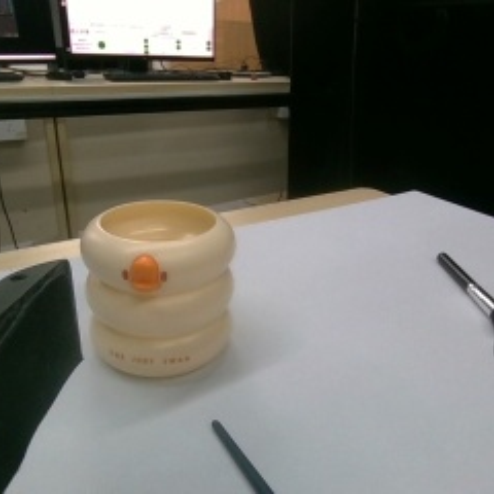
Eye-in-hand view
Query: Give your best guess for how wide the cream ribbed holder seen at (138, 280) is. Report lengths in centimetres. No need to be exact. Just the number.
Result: 9
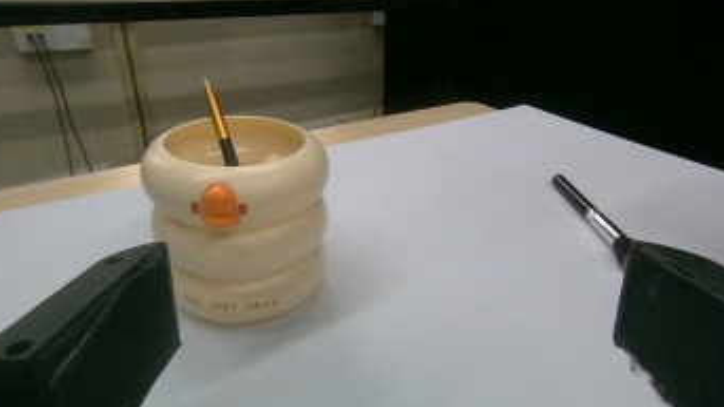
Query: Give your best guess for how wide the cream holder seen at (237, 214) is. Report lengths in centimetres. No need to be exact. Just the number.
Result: 10
